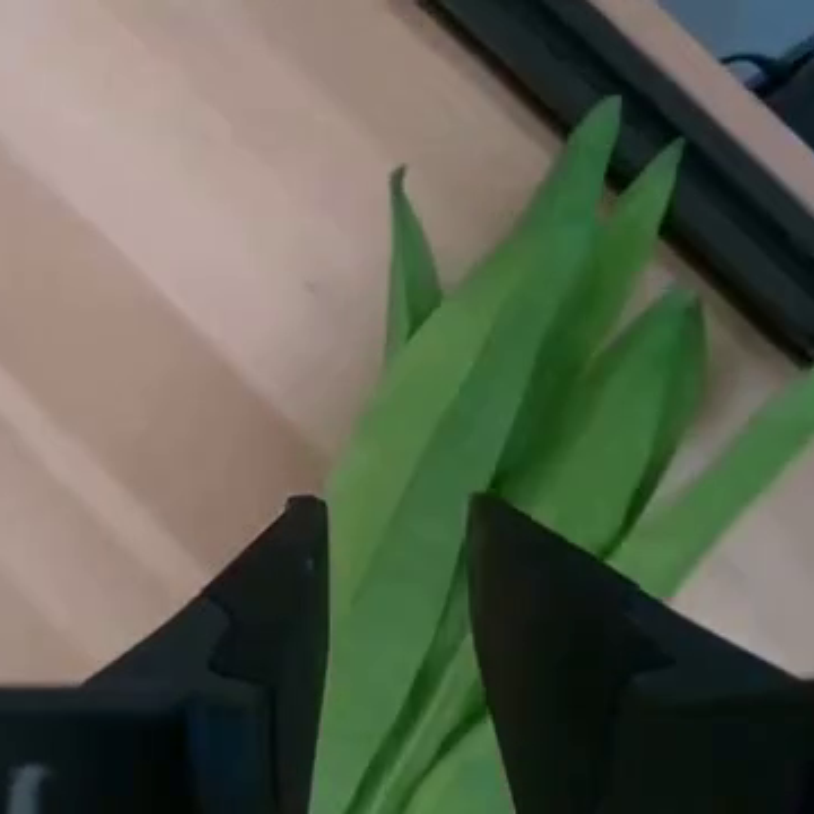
### Where's the green leaf located at (659,555) relative to the claw, left or right?
right

### If the end effector travels 9 centimetres straight along where it's pointed, does it stop short of the green leaf located at (659,555)? Reply YES or NO.
NO

### Please tell me if, in the camera image, the end effector must shift up or down to be aimed at the green leaf located at (659,555).
down

